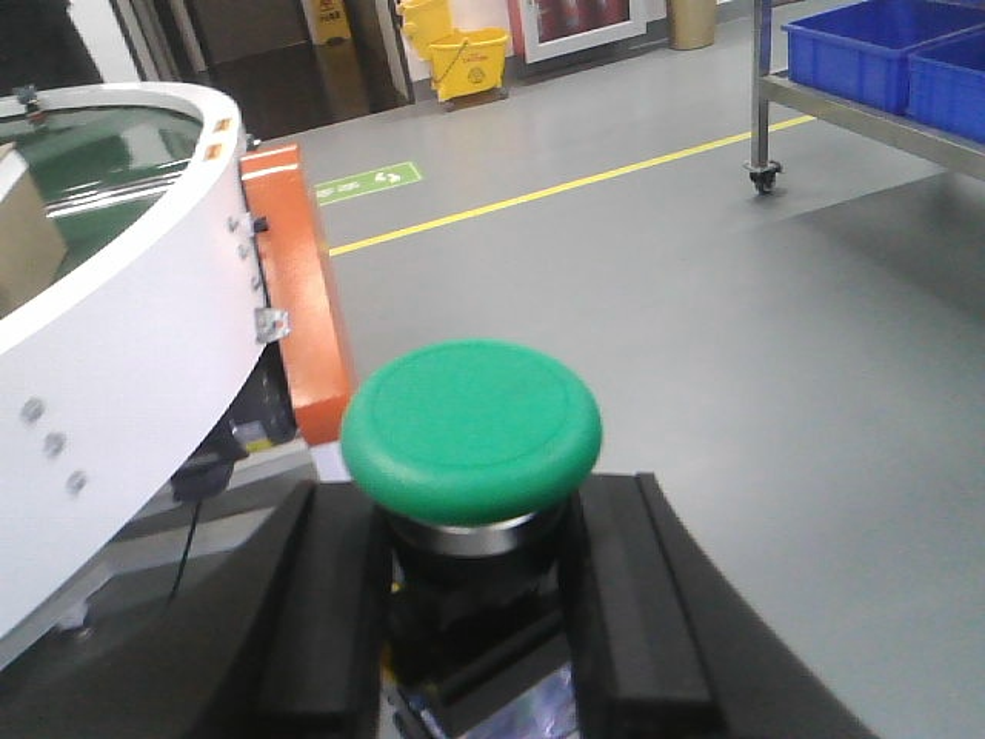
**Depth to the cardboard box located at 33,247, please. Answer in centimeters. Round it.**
87 centimeters.

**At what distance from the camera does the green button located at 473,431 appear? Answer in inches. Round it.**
4 inches.

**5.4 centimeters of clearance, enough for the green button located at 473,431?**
Yep.

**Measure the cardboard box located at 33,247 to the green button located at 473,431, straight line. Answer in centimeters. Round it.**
92 centimeters.

